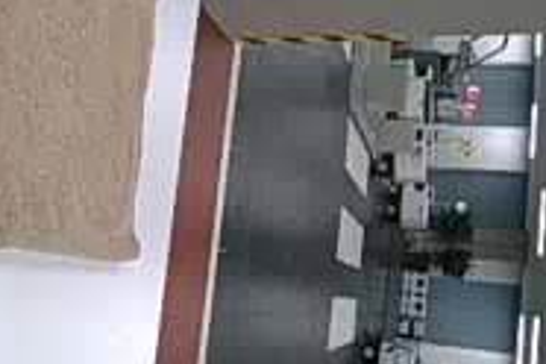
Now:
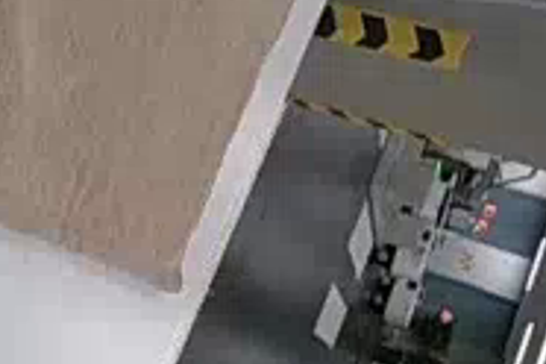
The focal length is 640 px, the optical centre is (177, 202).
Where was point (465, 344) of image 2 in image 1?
[487, 228]
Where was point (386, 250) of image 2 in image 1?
[384, 160]
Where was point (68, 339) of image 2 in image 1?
[23, 335]
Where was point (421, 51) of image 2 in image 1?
out of view
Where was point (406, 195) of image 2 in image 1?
[387, 101]
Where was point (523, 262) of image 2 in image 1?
[521, 132]
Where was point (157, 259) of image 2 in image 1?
[100, 232]
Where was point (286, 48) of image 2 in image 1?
out of view
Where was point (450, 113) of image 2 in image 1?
[401, 5]
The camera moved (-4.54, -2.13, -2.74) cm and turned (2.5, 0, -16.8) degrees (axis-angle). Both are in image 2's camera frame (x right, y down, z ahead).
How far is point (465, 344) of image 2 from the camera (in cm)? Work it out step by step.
In image 1: (487, 228)
Lens distortion: small
Corrected for the turn = (487, 228) rotated by (-2.5, 0, 16.8) degrees = (464, 345)
Parallax in x = 464 - 465 = -1 px, too small to triangulate
Depth by eye ≈ 1404.8 cm
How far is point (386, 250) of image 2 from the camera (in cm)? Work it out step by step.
In image 1: (384, 160)
Lens distortion: small
Corrected for the turn = (384, 160) rotated by (-2.5, 0, 16.8) degrees = (383, 249)
Parallax in x = 383 - 386 = -3 px, too small to triangulate
Depth by eye ≈ 895.8 cm
